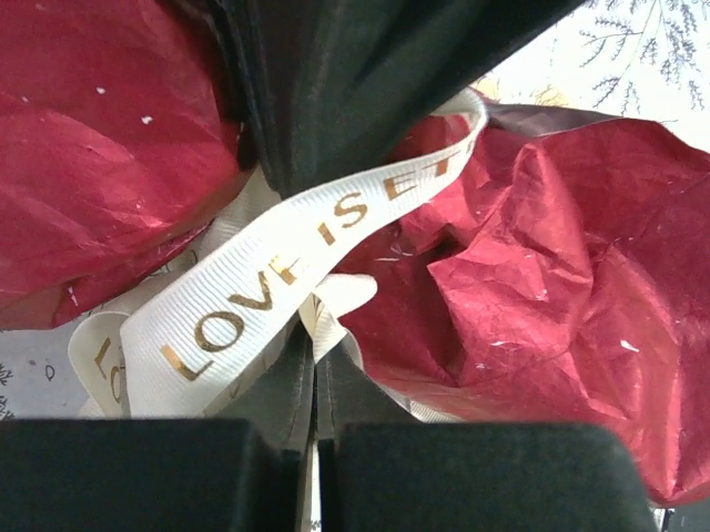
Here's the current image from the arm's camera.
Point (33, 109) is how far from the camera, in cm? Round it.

approximately 7 cm

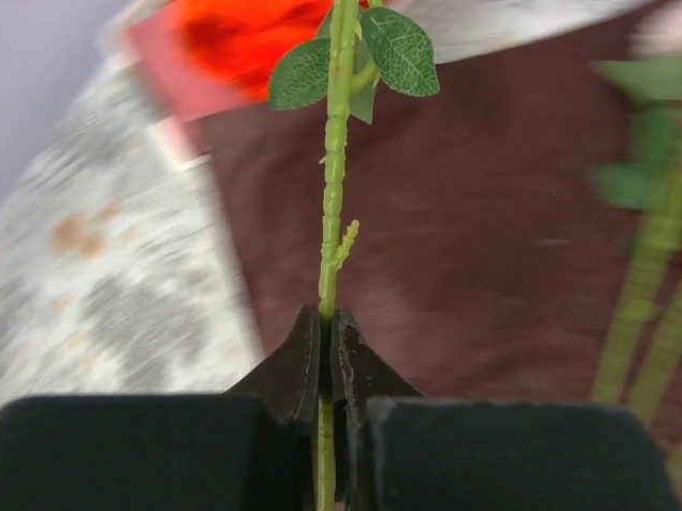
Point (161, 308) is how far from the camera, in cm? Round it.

approximately 43 cm

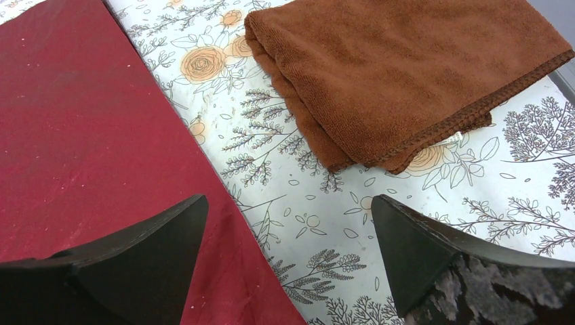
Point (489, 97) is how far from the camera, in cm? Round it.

approximately 19 cm

